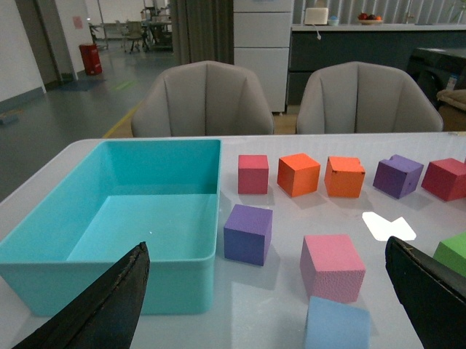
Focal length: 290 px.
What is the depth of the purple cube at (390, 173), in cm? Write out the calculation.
True span ≈ 7.9 cm
Edges: (377, 168), (416, 184)
Span in the image = √((416 - 377)² + (184 - 168)²) = 42 px
Distance = focal length · true span / span in the image = 290 · 7.9 / 42 = 54.5 cm
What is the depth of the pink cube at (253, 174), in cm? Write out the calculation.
True span ≈ 7.7 cm
Edges: (253, 155), (253, 193)
Span in the image = 193 - 155 = 38 px
Distance = focal length · true span / span in the image = 290 · 7.7 / 38 = 58.8 cm
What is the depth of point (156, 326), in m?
0.343
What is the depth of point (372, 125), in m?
1.035
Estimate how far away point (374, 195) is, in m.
0.574
